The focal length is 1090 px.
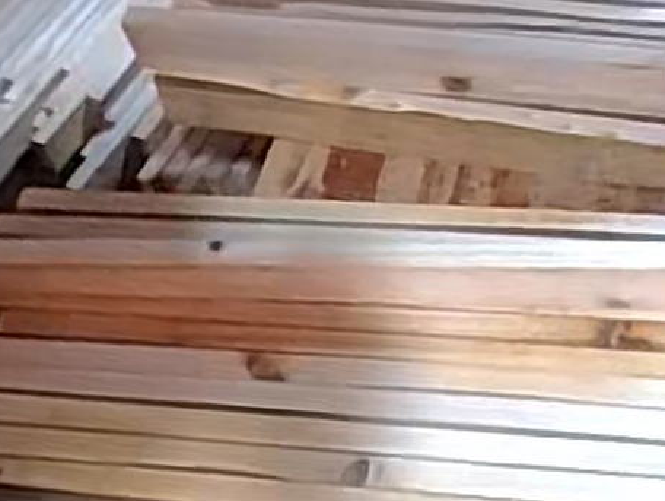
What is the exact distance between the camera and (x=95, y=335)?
0.566 m

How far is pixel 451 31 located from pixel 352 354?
19.0 centimetres

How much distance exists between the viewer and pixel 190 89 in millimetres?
653

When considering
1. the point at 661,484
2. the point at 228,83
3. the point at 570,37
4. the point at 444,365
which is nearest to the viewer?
the point at 661,484

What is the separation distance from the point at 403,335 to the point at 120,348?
0.141m

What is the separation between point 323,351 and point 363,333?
0.071 feet

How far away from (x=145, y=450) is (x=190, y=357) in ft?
0.164

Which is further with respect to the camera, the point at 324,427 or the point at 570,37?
the point at 570,37

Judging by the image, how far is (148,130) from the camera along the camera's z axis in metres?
0.902

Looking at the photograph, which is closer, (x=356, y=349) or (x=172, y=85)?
(x=356, y=349)

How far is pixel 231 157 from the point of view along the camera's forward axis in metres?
0.888

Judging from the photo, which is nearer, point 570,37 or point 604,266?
point 604,266

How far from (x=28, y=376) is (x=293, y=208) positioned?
0.156 m

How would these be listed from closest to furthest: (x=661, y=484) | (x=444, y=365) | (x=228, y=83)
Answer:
(x=661, y=484) → (x=444, y=365) → (x=228, y=83)

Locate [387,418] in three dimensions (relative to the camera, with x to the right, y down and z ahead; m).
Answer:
(0.026, 0.077, 0.514)

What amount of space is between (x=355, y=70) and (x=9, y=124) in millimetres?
476

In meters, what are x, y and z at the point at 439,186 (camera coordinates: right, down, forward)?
(0.063, -0.038, 0.639)

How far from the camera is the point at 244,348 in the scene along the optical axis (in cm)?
54.7

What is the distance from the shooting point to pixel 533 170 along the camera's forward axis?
618 millimetres

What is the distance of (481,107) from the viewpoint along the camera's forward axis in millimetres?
606

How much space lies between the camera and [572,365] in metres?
0.513

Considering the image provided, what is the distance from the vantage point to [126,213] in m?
0.600

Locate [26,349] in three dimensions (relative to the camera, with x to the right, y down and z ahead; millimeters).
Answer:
(-152, 49, 565)
